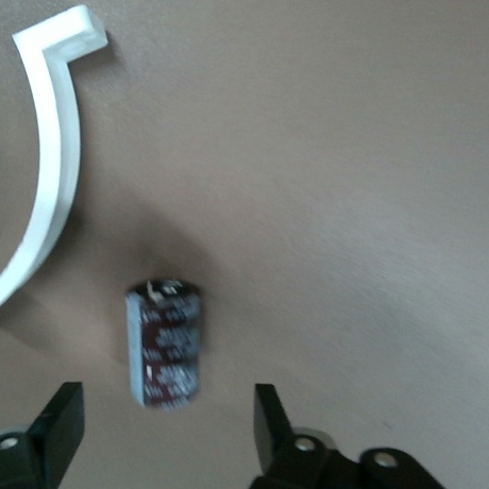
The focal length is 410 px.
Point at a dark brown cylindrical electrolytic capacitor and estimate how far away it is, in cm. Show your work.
Location: (163, 307)
Edge pixels: (163, 280), (163, 408)
Apparent size = 408 - 280 = 128 px
Real size ≈ 5.2 cm
Depth = focal length * real size / apparent size = 410 * 5.2 / 128 = 16.7 cm
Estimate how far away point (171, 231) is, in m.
0.172
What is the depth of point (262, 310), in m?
0.182
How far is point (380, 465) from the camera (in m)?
0.101
